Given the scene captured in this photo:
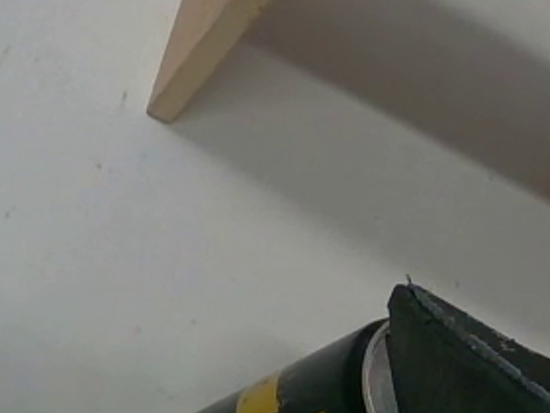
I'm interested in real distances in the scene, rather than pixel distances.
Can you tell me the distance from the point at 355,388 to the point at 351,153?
0.271m

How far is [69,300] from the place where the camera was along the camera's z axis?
0.335m

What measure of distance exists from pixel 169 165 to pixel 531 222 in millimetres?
267

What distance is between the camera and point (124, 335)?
34.2cm

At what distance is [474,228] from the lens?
49.9 centimetres

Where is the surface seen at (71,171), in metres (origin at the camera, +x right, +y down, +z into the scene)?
(-0.099, -0.017, 0.364)

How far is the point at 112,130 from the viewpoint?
1.268ft

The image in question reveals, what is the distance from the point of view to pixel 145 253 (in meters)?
0.365

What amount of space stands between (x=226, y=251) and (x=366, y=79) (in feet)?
0.587

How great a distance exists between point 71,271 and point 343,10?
283 millimetres

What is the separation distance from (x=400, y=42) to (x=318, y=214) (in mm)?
173

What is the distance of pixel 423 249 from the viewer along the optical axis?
1.531 feet

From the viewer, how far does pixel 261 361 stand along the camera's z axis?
37.4 centimetres

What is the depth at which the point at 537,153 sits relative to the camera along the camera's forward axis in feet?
1.874

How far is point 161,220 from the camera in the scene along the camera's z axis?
1.240 feet

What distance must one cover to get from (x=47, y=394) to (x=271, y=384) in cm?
11.0

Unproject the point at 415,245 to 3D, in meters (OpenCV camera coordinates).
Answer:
(0.082, 0.023, 0.464)

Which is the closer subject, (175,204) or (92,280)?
(92,280)

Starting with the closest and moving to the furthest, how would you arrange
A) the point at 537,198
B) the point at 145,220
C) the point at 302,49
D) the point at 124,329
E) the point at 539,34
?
1. the point at 124,329
2. the point at 145,220
3. the point at 302,49
4. the point at 537,198
5. the point at 539,34

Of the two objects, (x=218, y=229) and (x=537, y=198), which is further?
(x=537, y=198)

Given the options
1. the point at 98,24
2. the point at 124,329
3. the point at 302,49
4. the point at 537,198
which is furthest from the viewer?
the point at 537,198

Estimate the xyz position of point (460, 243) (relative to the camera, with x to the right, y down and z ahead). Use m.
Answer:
(0.113, 0.023, 0.486)

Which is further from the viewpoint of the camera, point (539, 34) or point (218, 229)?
point (539, 34)
